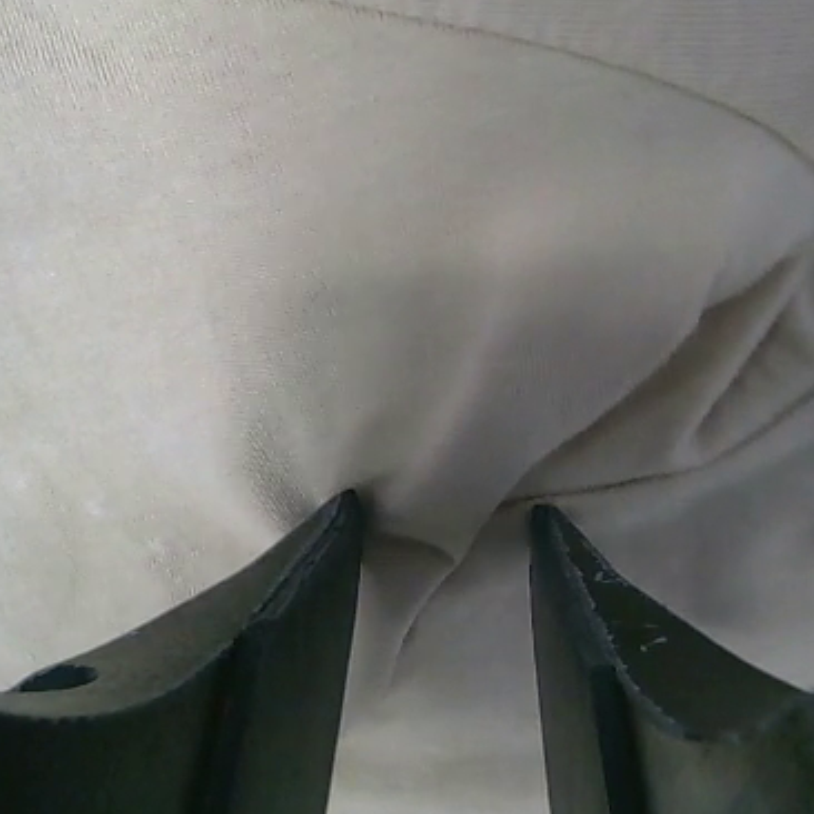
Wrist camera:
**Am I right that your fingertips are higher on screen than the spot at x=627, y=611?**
yes

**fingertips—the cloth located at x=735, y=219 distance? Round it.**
3 inches

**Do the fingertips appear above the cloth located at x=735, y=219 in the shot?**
no

